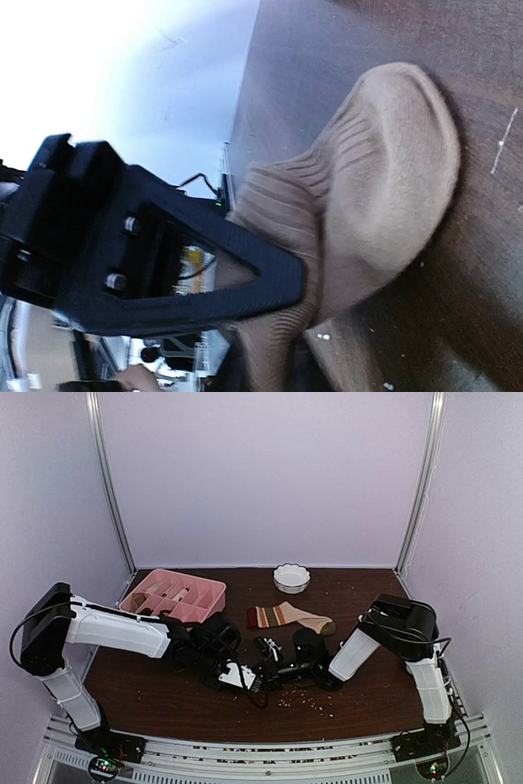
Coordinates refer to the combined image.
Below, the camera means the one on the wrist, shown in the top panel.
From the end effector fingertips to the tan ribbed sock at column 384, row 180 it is 6.9 cm.
